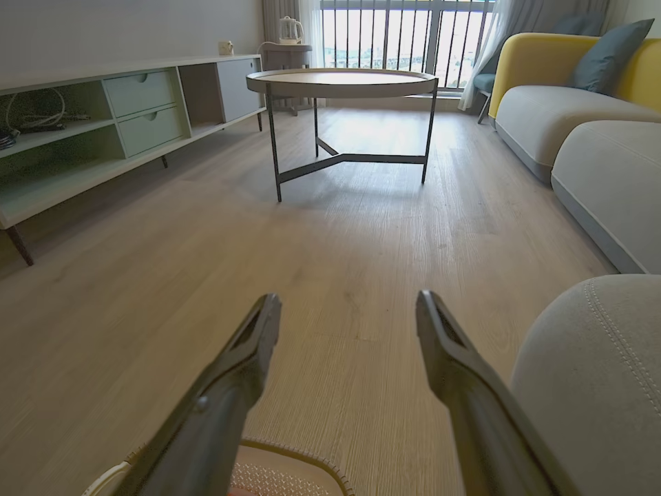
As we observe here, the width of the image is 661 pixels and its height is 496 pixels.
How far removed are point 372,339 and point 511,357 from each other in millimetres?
306

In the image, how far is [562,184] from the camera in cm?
130.3

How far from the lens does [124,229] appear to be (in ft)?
4.255

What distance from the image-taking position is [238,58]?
2.087m

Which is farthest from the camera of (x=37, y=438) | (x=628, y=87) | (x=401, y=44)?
(x=401, y=44)

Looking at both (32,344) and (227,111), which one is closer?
(32,344)

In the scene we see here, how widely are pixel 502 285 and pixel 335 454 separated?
25.73 inches

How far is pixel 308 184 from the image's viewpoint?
164.1 cm

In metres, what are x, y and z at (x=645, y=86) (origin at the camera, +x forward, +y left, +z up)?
(1.613, -1.613, 0.829)

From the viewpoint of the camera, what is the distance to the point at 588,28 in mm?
2440

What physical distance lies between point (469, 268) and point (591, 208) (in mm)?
485

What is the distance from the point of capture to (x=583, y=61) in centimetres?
206.6

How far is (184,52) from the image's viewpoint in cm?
224.7

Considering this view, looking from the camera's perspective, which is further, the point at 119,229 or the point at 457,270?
the point at 119,229

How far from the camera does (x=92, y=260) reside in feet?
3.695

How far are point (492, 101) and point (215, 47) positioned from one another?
214.1 cm

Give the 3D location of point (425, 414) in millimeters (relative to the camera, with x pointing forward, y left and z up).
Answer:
(627, -178, -310)

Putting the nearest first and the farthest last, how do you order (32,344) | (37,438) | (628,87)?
(37,438) → (32,344) → (628,87)

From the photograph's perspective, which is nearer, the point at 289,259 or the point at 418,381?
the point at 418,381

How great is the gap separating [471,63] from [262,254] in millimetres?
3174

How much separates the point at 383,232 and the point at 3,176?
56.38 inches

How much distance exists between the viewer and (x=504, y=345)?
0.762 metres

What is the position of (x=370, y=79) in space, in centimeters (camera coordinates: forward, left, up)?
(132.6, -15.9, 66.2)
